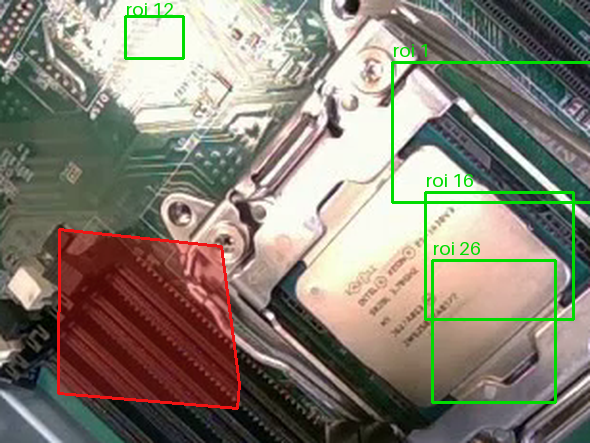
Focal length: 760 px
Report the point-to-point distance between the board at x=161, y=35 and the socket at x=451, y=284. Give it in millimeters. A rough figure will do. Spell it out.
seventy-seven millimetres
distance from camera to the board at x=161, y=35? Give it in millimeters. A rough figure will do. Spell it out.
one hundred fifty-seven millimetres
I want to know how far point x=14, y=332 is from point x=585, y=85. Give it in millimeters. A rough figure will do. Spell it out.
one hundred twenty-seven millimetres
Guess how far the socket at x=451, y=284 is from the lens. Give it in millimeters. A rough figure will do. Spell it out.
one hundred forty-four millimetres
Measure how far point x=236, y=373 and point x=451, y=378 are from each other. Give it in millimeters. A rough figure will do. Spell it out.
forty-eight millimetres
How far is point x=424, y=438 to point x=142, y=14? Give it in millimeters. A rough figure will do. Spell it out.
one hundred five millimetres
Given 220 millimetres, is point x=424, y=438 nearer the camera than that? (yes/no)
yes
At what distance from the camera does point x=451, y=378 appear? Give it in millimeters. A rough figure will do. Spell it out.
one hundred forty-nine millimetres
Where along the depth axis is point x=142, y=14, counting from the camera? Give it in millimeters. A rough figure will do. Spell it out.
one hundred fifty-seven millimetres
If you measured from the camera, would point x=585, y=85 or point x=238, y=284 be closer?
point x=585, y=85
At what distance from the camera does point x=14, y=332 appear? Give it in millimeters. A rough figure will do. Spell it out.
one hundred sixty-four millimetres
